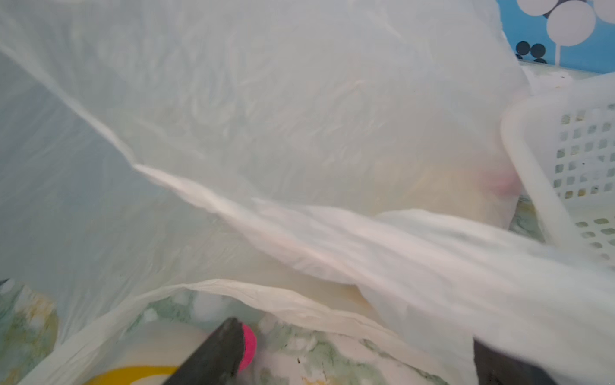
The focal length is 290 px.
In the comparison between the point at (593, 5) and the point at (581, 209), the closer to the camera is the point at (581, 209).
In camera coordinates, the point at (192, 298) has a depth of 337 mm.
In this photo, of the point at (424, 369) and the point at (327, 333), the one closer to the camera is the point at (424, 369).
